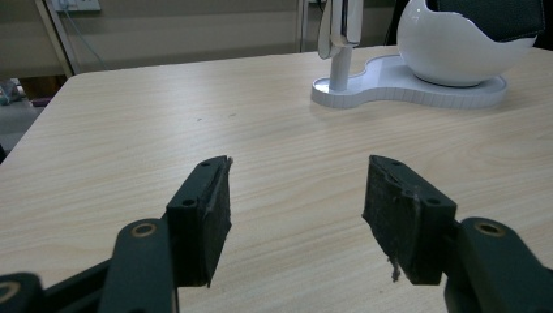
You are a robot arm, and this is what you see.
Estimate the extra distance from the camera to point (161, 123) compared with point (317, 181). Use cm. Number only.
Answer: 7.3
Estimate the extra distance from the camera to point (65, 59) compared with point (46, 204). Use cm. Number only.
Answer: 113.9
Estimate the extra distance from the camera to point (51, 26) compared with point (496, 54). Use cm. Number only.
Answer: 95.8
